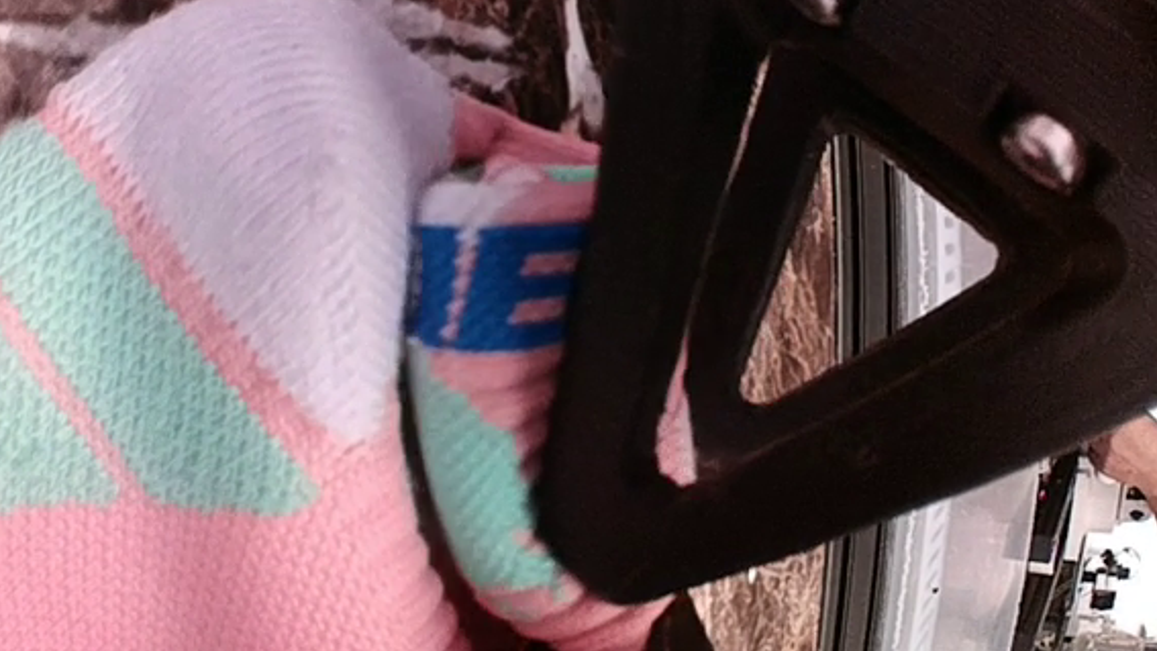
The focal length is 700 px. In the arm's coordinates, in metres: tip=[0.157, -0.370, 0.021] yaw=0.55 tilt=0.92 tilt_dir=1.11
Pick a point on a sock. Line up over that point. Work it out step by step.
Sock: pixel (198, 554)
Spot straight below the gripper: (556, 587)
Offset right in the image ≈ -0.056 m
Offset up in the image ≈ 0.027 m
Image right, in the arm's axes = (cos(yaw), sin(yaw)) = (cos(0.55), sin(0.55)) = (0.853, 0.523)
Image up, in the arm's axes = (-sin(yaw), cos(yaw)) = (-0.523, 0.853)
Move = offset right × image right + offset up × image up = -0.056 × (0.853, 0.523) + 0.027 × (-0.523, 0.853) = (-0.062, -0.006) m
Target = tip + move = (0.157, -0.370) + (-0.062, -0.006) = (0.095, -0.376) m
Length of the move = √((-0.062)² + (-0.006)²) = 0.062 m
Lined up already (within 0.02 m)? 0.062 ≥ 0.02, so no
